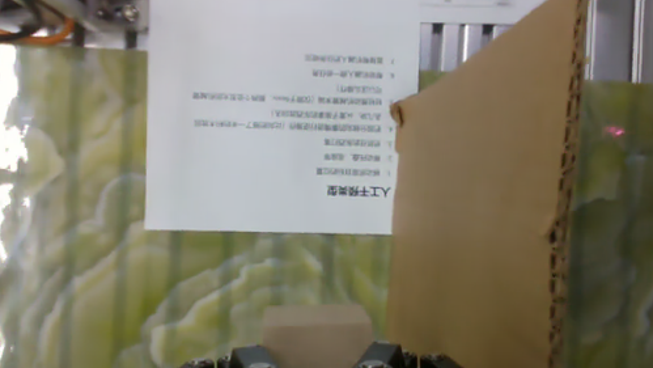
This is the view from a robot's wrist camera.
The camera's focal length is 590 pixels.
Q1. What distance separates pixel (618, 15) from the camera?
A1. Roughly 47.5 cm

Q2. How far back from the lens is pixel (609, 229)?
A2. Roughly 47.3 cm

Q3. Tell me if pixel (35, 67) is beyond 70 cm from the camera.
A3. No

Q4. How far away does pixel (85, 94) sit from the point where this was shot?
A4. Roughly 45.5 cm

